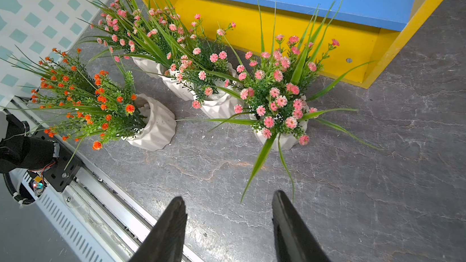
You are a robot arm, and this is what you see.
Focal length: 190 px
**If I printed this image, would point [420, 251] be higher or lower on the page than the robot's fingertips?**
lower

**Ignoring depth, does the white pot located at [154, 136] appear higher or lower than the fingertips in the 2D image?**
higher

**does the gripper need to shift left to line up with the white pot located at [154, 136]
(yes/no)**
yes

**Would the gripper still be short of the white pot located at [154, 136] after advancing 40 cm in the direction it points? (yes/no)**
no

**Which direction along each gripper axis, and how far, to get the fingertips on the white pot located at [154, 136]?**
left 13.1 cm; down 11.8 cm; forward 22.4 cm

